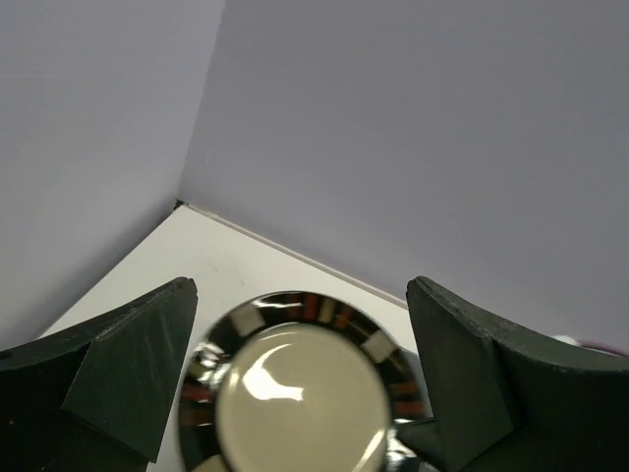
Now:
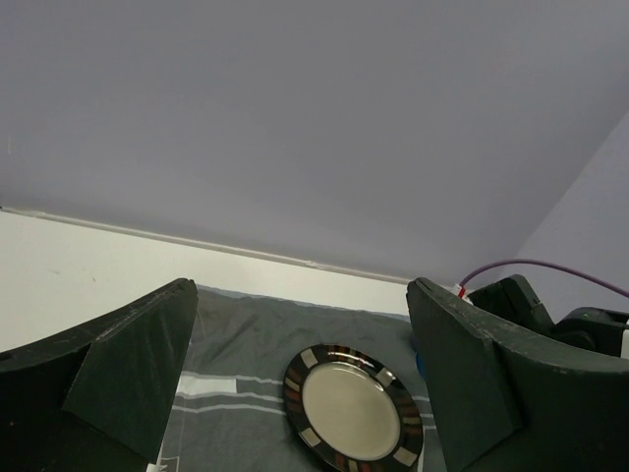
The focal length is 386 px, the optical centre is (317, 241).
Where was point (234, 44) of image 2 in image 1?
[416, 94]
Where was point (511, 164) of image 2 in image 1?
out of view
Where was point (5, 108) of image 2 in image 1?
[214, 127]
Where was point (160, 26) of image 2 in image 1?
[353, 71]
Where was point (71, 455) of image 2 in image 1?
on the gripper
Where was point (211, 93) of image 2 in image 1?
[383, 136]
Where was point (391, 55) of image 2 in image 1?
[584, 120]
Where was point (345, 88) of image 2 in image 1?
[521, 148]
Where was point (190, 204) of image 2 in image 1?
[336, 233]
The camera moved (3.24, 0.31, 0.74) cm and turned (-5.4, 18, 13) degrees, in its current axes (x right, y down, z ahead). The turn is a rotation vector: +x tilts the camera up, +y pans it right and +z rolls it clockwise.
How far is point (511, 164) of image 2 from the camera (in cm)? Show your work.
Match in image 1: out of view, so can't triangulate
Depth ≈ 85.5 cm
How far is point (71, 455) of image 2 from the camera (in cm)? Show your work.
Match in image 1: it moves with the camera, so can't triangulate
Depth ≈ 7.7 cm
